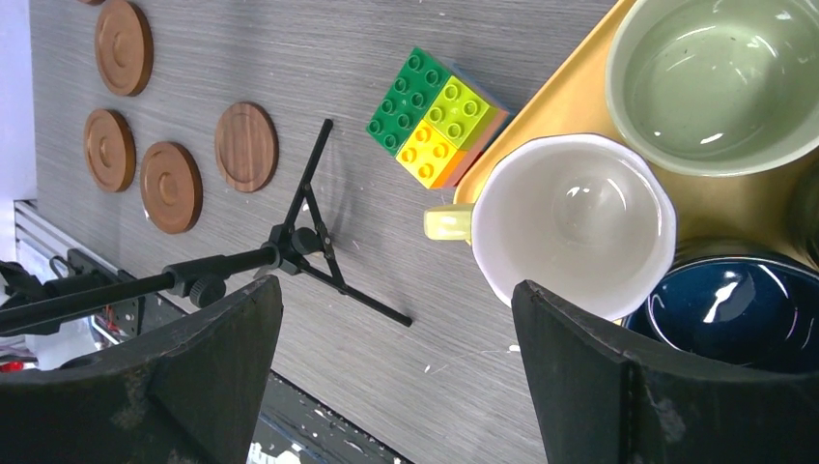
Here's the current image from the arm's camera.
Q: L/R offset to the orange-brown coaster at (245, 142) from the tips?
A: 15.7cm left
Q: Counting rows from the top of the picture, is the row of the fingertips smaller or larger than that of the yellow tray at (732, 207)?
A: larger
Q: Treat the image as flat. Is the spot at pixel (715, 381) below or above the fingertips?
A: below
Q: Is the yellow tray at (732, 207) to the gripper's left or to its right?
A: right
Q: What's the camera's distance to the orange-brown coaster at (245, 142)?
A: approx. 42.1cm
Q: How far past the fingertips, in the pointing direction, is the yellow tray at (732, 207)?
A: approx. 8.1cm
